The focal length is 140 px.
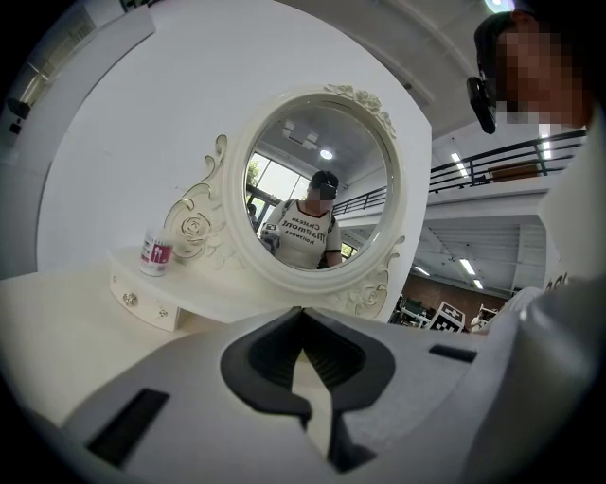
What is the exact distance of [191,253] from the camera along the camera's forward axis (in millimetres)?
280

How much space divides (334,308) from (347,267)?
123 millimetres

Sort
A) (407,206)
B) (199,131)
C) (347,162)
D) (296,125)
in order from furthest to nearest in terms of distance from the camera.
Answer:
(407,206), (347,162), (296,125), (199,131)

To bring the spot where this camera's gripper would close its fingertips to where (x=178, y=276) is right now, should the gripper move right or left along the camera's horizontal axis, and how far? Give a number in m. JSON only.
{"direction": "left", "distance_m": 0.264}

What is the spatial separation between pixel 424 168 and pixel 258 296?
0.861m

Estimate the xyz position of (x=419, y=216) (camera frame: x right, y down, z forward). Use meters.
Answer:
(0.507, -0.102, 0.513)

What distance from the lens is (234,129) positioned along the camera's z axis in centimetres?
27.9

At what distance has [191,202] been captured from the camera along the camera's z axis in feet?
0.890

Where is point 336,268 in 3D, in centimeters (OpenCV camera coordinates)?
(9.1, 8.0, 37.4)

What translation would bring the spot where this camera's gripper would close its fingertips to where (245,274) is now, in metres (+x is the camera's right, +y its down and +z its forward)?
(-0.142, 0.029, 0.207)

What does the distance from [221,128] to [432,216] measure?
3343mm

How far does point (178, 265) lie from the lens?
27.0 cm

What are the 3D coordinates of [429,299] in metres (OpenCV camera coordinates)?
(5.051, 2.394, 4.341)

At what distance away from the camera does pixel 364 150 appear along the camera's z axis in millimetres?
417

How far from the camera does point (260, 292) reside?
32.6cm

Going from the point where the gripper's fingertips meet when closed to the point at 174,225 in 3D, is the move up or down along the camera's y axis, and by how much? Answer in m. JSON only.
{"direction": "up", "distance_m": 0.085}

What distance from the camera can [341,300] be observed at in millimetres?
382

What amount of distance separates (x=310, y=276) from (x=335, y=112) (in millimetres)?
542

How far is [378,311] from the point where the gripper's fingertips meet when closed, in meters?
0.434

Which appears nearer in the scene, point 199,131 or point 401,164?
point 199,131

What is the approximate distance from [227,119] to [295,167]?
22.3cm

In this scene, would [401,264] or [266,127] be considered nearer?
[266,127]

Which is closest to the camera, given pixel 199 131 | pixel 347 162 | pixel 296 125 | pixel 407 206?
pixel 199 131

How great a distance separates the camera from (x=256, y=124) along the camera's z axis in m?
0.289

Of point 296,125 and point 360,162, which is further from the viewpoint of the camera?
point 360,162

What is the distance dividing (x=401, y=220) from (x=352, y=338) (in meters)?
0.479

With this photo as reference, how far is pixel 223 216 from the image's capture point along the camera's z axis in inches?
11.56
